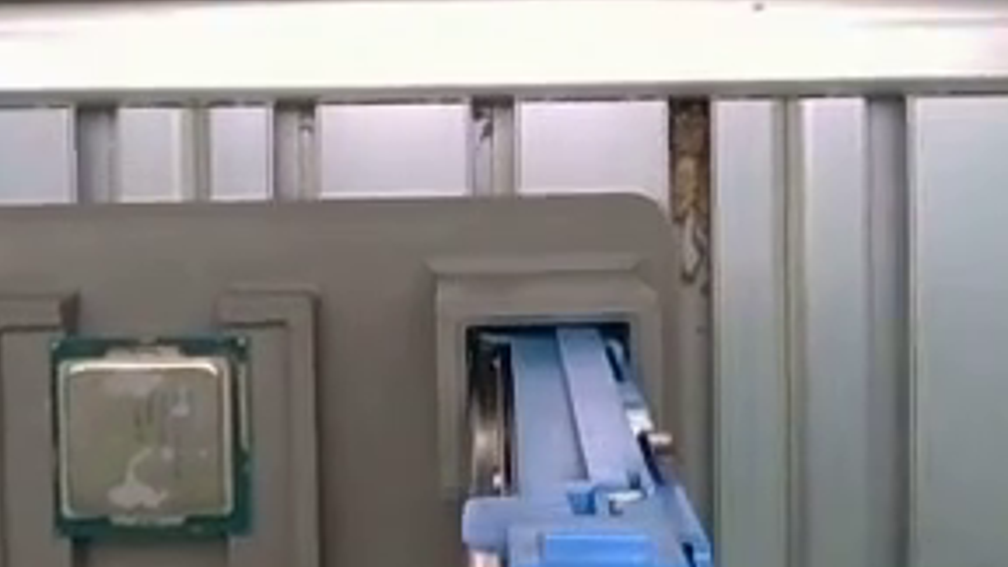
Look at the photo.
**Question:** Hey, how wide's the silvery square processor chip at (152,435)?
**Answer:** 1.4 inches

